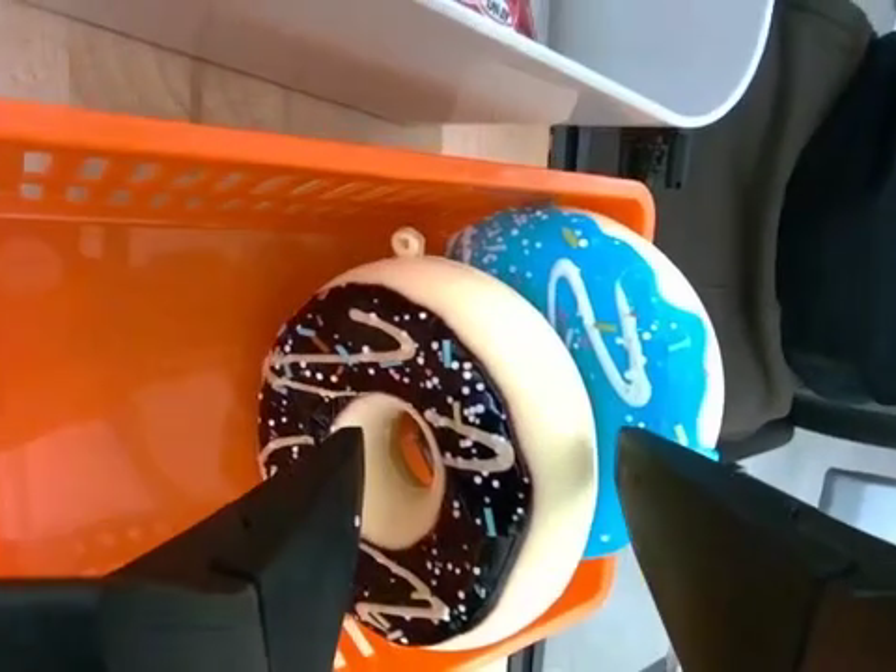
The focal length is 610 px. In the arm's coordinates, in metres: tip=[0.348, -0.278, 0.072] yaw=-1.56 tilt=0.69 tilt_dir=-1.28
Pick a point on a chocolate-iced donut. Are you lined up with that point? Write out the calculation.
Chocolate-iced donut: at (465, 391)
Spot straight below the gripper: (488, 447)
Gap right in the image: about -0.006 m
Gap up in the image: about 0.012 m
Image right, in the arm's axes = (cos(yaw), sin(yaw)) = (cos(-1.56), sin(-1.56)) = (0.011, -1.000)
Image up, in the arm's axes = (-sin(yaw), cos(yaw)) = (1.000, 0.011)
Move = gap right * image right + gap up * image up = -0.006 * (0.011, -1.000) + 0.012 * (1.000, 0.011) = (0.012, 0.006) m
Goal = tip + move = (0.348, -0.278) + (0.012, 0.006) = (0.360, -0.272) m
Length of the move = sqrt(0.012^2 + 0.006^2) = 0.013 m
Lined up (within 0.02 m)? 0.013 < 0.02, so yes
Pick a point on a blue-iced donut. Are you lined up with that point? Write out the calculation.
Blue-iced donut: at (633, 336)
Spot straight below the gripper: (488, 447)
Gap right in the image: about 0.026 m
Gap up in the image: about 0.020 m
Image right, in the arm's axes = (cos(yaw), sin(yaw)) = (cos(-1.56), sin(-1.56)) = (0.011, -1.000)
Image up, in the arm's axes = (-sin(yaw), cos(yaw)) = (1.000, 0.011)
Move = gap right * image right + gap up * image up = 0.026 * (0.011, -1.000) + 0.020 * (1.000, 0.011) = (0.020, -0.026) m
Goal = tip + move = (0.348, -0.278) + (0.020, -0.026) = (0.368, -0.304) m
Length of the move = sqrt(0.020^2 + (-0.026)^2) = 0.033 m
Lined up (within 0.02 m)? 0.033 >= 0.02, so no
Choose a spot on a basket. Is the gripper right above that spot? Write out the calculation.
Basket: at (111, 320)
Spot straight below the gripper: (488, 447)
Gap right in the image: about -0.048 m
Gap up in the image: about 0.021 m
Image right, in the arm's axes = (cos(yaw), sin(yaw)) = (cos(-1.56), sin(-1.56)) = (0.011, -1.000)
Image up, in the arm's axes = (-sin(yaw), cos(yaw)) = (1.000, 0.011)
Move = gap right * image right + gap up * image up = -0.048 * (0.011, -1.000) + 0.021 * (1.000, 0.011) = (0.020, 0.048) m
Goal = tip + move = (0.348, -0.278) + (0.020, 0.048) = (0.368, -0.230) m
Length of the move = sqrt(0.020^2 + 0.048^2) = 0.052 m
Lined up (within 0.02 m)? 0.052 >= 0.02, so no
